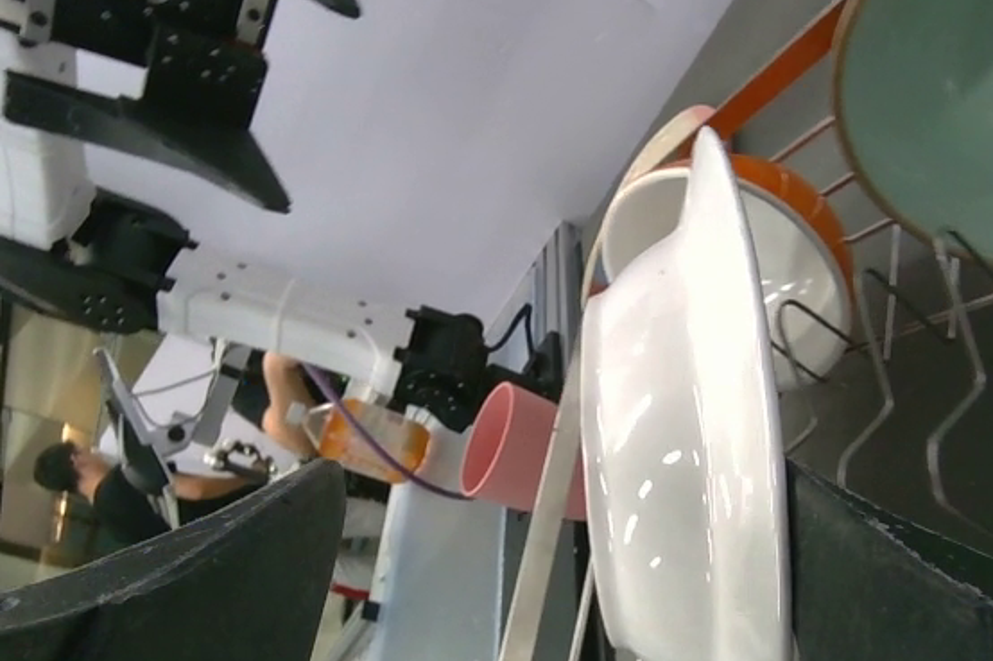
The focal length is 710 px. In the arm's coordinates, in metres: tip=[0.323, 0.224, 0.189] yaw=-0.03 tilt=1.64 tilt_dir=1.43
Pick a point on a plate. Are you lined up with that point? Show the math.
Plate: at (683, 459)
Spot straight below the gripper: (675, 519)
Offset right in the image: about 0.010 m
Offset up in the image: about 0.008 m
Image right, in the arm's axes = (cos(yaw), sin(yaw)) = (cos(-0.03), sin(-0.03)) = (1.000, -0.030)
Image up, in the arm's axes = (-sin(yaw), cos(yaw)) = (0.030, 1.000)
Move = offset right * image right + offset up * image up = 0.010 * (1.000, -0.030) + 0.008 * (0.030, 1.000) = (0.010, 0.008) m
New position = tip + move = (0.323, 0.224) + (0.010, 0.008) = (0.333, 0.232) m
Distance to move = sqrt(0.010^2 + 0.008^2) = 0.013 m
Lined up (within 0.02 m)? 0.013 < 0.02, so yes
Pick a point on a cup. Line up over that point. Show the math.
Cup: at (508, 446)
Spot straight below the gripper: (675, 519)
Offset right in the image: about -0.195 m
Offset up in the image: about 0.191 m
Image right, in the arm's axes = (cos(yaw), sin(yaw)) = (cos(-0.03), sin(-0.03)) = (1.000, -0.030)
Image up, in the arm's axes = (-sin(yaw), cos(yaw)) = (0.030, 1.000)
Move = offset right * image right + offset up * image up = -0.195 * (1.000, -0.030) + 0.191 * (0.030, 1.000) = (-0.189, 0.197) m
New position = tip + move = (0.323, 0.224) + (-0.189, 0.197) = (0.134, 0.421) m
Distance to move = sqrt((-0.189)^2 + 0.197^2) = 0.273 m
Lined up to begin with (within 0.02 m)? 0.273 >= 0.02, so no
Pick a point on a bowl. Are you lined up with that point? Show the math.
Bowl: at (794, 226)
Spot straight below the gripper: (675, 519)
Offset right in the image: about 0.022 m
Offset up in the image: about 0.156 m
Image right, in the arm's axes = (cos(yaw), sin(yaw)) = (cos(-0.03), sin(-0.03)) = (1.000, -0.030)
Image up, in the arm's axes = (-sin(yaw), cos(yaw)) = (0.030, 1.000)
Move = offset right * image right + offset up * image up = 0.022 * (1.000, -0.030) + 0.156 * (0.030, 1.000) = (0.027, 0.155) m
New position = tip + move = (0.323, 0.224) + (0.027, 0.155) = (0.350, 0.379) m
Distance to move = sqrt(0.027^2 + 0.155^2) = 0.157 m
Lined up (within 0.02 m)? 0.157 >= 0.02, so no
